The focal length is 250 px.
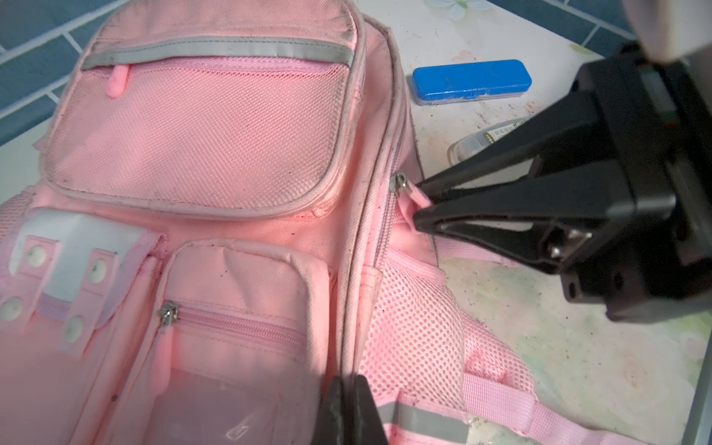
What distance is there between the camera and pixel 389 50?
5.80 inches

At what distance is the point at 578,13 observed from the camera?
0.42m

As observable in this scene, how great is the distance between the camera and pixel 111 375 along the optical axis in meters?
0.13

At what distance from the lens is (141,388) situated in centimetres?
12.7

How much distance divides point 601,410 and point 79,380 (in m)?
0.38

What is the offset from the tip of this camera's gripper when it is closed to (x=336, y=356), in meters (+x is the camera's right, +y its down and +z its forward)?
(-0.003, -0.008, 0.006)

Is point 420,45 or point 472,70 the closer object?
point 472,70

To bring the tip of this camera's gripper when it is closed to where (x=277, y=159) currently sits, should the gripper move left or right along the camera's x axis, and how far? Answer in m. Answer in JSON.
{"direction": "left", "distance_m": 0.037}

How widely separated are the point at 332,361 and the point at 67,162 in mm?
210

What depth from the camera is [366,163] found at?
0.12 metres

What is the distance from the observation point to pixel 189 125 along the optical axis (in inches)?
6.08

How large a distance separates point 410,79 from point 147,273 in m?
0.38

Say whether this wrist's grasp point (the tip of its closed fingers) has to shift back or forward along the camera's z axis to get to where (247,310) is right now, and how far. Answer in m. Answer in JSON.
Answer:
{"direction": "forward", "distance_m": 0.027}

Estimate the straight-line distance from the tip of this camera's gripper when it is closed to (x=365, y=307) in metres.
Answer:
0.03

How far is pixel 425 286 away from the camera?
0.13 m

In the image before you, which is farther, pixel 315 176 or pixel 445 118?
pixel 445 118

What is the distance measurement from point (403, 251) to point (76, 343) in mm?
189

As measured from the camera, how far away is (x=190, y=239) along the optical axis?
151 mm

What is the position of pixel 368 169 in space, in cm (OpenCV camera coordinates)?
(1.1, -3.3, 12.2)

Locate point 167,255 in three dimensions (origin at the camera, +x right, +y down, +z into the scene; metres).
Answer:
(-0.112, 0.007, 0.156)

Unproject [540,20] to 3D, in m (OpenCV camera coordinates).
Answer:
(0.348, -0.374, 0.449)

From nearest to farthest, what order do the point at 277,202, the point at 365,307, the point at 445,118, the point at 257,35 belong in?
1. the point at 365,307
2. the point at 277,202
3. the point at 257,35
4. the point at 445,118

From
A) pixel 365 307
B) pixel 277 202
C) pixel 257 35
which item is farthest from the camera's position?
pixel 257 35

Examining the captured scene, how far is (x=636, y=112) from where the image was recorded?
0.09m

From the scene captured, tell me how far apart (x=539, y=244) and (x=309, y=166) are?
0.12 m

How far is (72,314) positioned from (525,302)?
352 millimetres

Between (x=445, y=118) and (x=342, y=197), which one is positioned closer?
(x=342, y=197)
